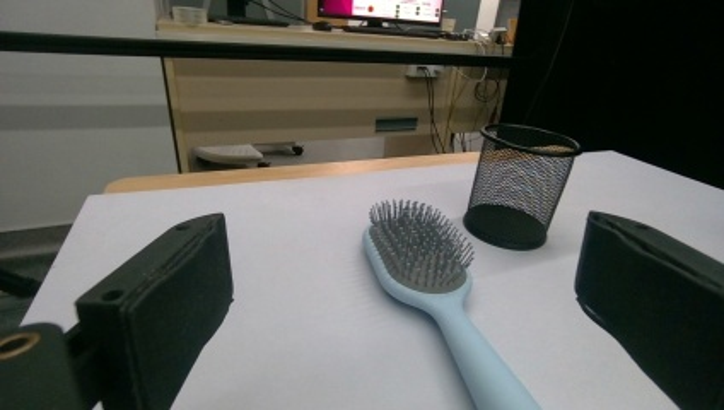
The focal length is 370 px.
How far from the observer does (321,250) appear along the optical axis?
324 mm

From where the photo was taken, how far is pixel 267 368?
213 mm

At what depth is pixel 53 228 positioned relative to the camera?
1.27 metres

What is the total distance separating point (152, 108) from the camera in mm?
1242

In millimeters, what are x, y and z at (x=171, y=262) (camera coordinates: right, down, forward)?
(-36, 11, 69)

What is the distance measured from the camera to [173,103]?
1280 millimetres

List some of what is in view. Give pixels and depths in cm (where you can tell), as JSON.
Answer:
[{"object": "hairbrush", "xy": [431, 279], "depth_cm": 26.4}, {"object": "mesh cup", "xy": [519, 183]}]

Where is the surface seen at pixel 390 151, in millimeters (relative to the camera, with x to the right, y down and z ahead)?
(167, -329, 2260)

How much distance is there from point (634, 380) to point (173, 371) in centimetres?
26.5

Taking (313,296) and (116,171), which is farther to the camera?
(116,171)

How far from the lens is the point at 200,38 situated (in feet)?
3.88

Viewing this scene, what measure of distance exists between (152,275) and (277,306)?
8.03 inches

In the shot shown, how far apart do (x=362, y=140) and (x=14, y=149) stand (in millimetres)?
1857

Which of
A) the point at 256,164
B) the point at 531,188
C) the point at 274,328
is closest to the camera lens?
the point at 274,328

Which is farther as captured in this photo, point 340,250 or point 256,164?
point 256,164

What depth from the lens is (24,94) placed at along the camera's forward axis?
1086 millimetres

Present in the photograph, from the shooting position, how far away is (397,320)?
0.26 meters

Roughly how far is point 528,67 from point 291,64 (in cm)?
86.8
